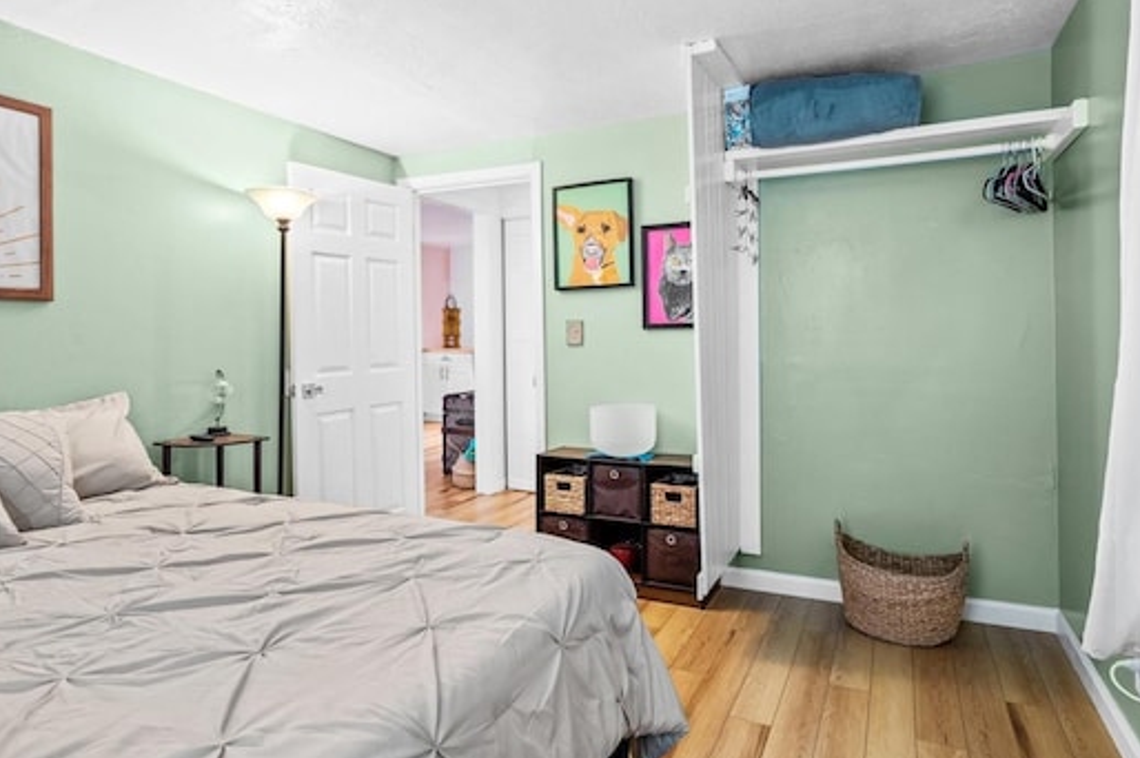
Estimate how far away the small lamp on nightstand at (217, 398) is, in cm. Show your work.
Endpoints: (221, 369), (216, 435)
True size ~ 31.4 cm
Apparent size = sqrt((221 - 216)**2 + (435 - 369)**2) = 66 px
Focal length ~ 670 px
Depth = focal length * true size / apparent size = 670 * 31.4 / 66 = 318.8 cm
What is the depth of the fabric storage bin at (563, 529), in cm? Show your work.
Endpoints: (538, 519), (588, 531)
True size ~ 26.9 cm
Apparent size = sqrt((588 - 538)**2 + (531 - 519)**2) = 51 px
Depth = focal length * true size / apparent size = 670 * 26.9 / 51 = 353.4 cm
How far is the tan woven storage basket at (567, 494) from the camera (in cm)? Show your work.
Endpoints: (564, 473), (564, 515)
True size ~ 21.7 cm
Apparent size = 515 - 473 = 42 px
Depth = focal length * true size / apparent size = 670 * 21.7 / 42 = 346.2 cm
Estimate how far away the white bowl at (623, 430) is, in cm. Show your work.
Endpoints: (588, 430), (657, 430)
True size ~ 34.9 cm
Apparent size = 657 - 588 = 69 px
Depth = focal length * true size / apparent size = 670 * 34.9 / 69 = 338.9 cm
